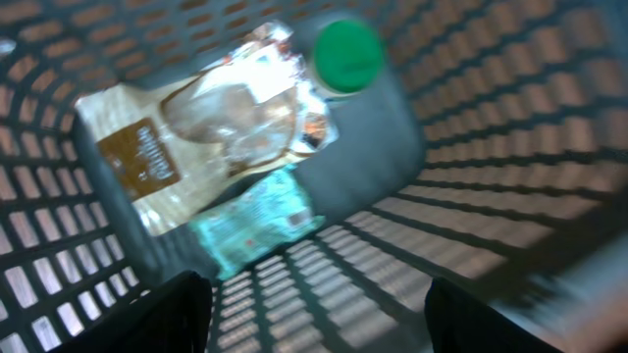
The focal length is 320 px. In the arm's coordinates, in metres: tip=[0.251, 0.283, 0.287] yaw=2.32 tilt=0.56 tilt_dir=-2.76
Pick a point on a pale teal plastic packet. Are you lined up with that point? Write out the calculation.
Pale teal plastic packet: pixel (265, 220)
Where the gripper would land: (261, 223)
Gap right in the picture ≈ 0.003 m
Gap up in the picture ≈ 0.004 m
Picture right, in the arm's axes = (cos(yaw), sin(yaw)) = (cos(2.32), sin(2.32)) = (-0.681, 0.732)
Picture up, in the arm's axes = (-sin(yaw), cos(yaw)) = (-0.732, -0.681)
Move = gap right × picture right + gap up × picture up = 0.003 × (-0.681, 0.732) + 0.004 × (-0.732, -0.681) = (-0.005, -0.001) m
Target = tip + move = (0.251, 0.283) + (-0.005, -0.001) = (0.246, 0.282) m
Length of the move = √((-0.005)² + (-0.001)²) = 0.005 m
Lined up (within 0.02 m)? 0.005 < 0.02, so yes
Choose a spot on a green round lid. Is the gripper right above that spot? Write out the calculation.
Green round lid: pixel (347, 49)
Where the gripper would land: (261, 223)
Gap right in the picture ≈ 0.075 m
Gap up in the picture ≈ 0.170 m
Picture right, in the arm's axes = (cos(yaw), sin(yaw)) = (cos(2.32), sin(2.32)) = (-0.681, 0.732)
Picture up, in the arm's axes = (-sin(yaw), cos(yaw)) = (-0.732, -0.681)
Move = gap right × picture right + gap up × picture up = 0.075 × (-0.681, 0.732) + 0.170 × (-0.732, -0.681) = (-0.176, -0.061) m
Target = tip + move = (0.251, 0.283) + (-0.176, -0.061) = (0.075, 0.222) m
Length of the move = √((-0.176)² + (-0.061)²) = 0.186 m
Lined up (within 0.02 m)? 0.186 ≥ 0.02, so no
